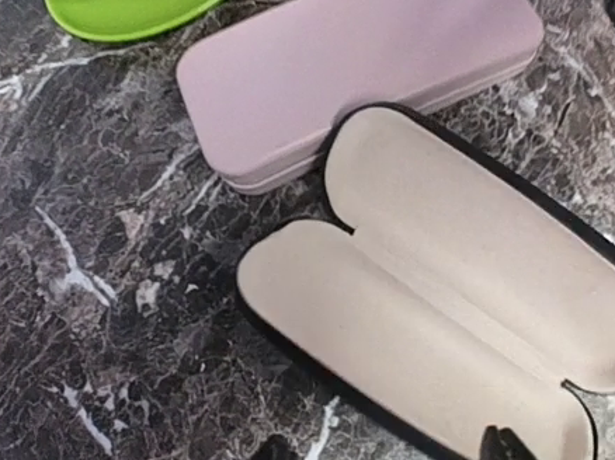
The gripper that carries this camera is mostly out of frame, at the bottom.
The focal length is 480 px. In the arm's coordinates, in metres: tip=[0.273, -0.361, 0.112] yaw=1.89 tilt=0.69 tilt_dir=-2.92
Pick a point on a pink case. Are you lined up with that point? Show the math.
Pink case: at (424, 31)
Where the gripper would land if it went straight down: (375, 401)
Gap right in the image ~ 0.025 m
Gap up in the image ~ 0.151 m
Image right, in the arm's axes = (cos(yaw), sin(yaw)) = (cos(1.89), sin(1.89)) = (-0.314, 0.949)
Image up, in the arm's axes = (-sin(yaw), cos(yaw)) = (-0.949, -0.314)
Move = gap right * image right + gap up * image up = 0.025 * (-0.314, 0.949) + 0.151 * (-0.949, -0.314) = (-0.151, -0.024) m
Goal = tip + move = (0.273, -0.361) + (-0.151, -0.024) = (0.122, -0.385) m
Distance to move = sqrt((-0.151)**2 + (-0.024)**2) = 0.153 m
Lined up (within 0.02 m)? 0.153 >= 0.02, so no
